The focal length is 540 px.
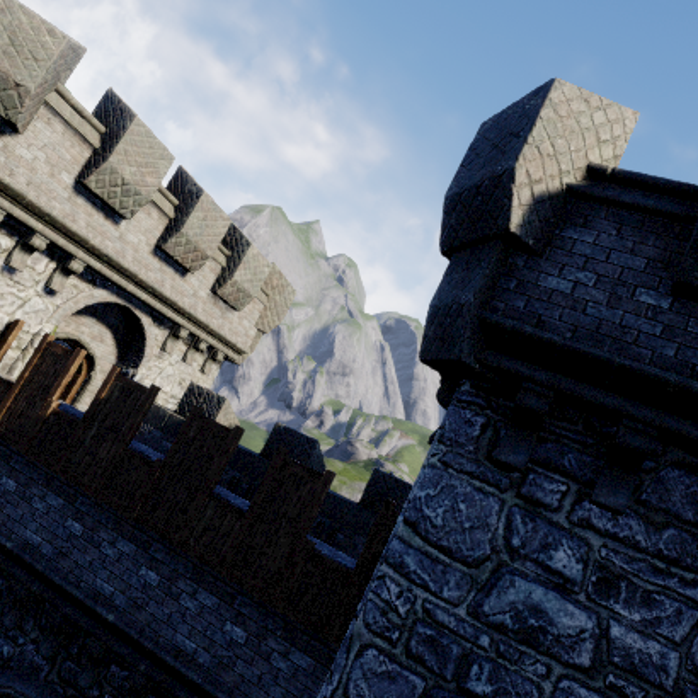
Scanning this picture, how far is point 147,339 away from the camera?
15.5 m

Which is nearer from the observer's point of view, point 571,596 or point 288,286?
point 571,596

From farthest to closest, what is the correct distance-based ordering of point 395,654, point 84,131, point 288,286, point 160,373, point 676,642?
point 288,286 → point 160,373 → point 84,131 → point 395,654 → point 676,642

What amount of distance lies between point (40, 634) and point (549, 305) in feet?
34.9

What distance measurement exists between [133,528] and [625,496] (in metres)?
8.24

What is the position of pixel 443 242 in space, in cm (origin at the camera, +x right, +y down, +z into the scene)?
(118, -129, 665)

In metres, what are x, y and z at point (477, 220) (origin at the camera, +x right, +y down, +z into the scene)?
(1.45, -1.42, 6.02)

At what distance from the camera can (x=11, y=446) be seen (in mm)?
11305

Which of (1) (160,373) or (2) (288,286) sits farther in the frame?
(2) (288,286)

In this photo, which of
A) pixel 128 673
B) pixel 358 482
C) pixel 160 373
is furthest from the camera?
pixel 358 482

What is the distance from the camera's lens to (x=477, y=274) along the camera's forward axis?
5752 mm

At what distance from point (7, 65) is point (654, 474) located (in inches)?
460

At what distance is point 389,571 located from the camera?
220 inches

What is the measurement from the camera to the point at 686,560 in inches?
185

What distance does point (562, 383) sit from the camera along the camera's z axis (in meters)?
5.21

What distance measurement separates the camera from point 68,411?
37.2 ft

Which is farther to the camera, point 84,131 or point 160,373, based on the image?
point 160,373

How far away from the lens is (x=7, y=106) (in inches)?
399

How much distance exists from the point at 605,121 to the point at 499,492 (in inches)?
169

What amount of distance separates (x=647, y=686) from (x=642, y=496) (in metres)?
1.66

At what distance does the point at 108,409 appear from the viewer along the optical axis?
1059 cm

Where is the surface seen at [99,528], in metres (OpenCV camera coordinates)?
(-4.41, 3.24, 10.03)

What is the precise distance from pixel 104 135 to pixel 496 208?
963cm
